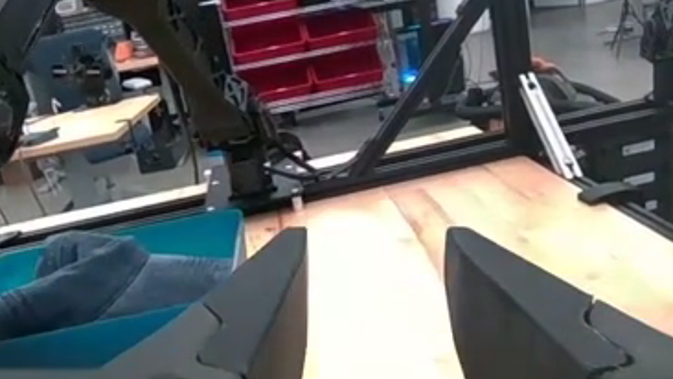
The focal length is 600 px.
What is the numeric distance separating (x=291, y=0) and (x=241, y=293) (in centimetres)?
500.5

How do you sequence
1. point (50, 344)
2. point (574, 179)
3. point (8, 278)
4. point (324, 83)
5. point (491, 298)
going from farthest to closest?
point (324, 83) → point (574, 179) → point (8, 278) → point (50, 344) → point (491, 298)

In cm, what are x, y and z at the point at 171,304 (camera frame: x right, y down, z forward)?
(-13.2, 9.1, 47.8)

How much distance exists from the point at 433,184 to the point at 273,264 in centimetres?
69.8

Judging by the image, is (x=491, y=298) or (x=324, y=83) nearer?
(x=491, y=298)

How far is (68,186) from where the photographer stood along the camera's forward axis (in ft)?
9.35

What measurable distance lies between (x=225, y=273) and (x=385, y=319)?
140mm

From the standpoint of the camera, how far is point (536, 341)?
0.07 m

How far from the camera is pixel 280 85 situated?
193.63 inches

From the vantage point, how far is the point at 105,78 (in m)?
2.71

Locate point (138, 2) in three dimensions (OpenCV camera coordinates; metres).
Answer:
(-0.180, -0.170, 0.527)

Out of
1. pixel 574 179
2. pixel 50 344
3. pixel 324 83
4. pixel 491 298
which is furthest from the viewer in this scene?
pixel 324 83

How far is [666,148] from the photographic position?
84.1 cm

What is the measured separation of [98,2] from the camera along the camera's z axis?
1.694ft

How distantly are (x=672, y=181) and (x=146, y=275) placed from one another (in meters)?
0.73

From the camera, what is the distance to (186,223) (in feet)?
2.00

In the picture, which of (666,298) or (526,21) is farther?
(526,21)

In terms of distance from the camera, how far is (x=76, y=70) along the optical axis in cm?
265.8

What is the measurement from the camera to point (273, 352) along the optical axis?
0.240ft

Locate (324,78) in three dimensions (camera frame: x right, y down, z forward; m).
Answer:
(-0.101, -0.935, 4.953)

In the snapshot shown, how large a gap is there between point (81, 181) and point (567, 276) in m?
2.71

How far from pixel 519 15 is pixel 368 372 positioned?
0.52m

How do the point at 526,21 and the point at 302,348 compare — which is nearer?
the point at 302,348
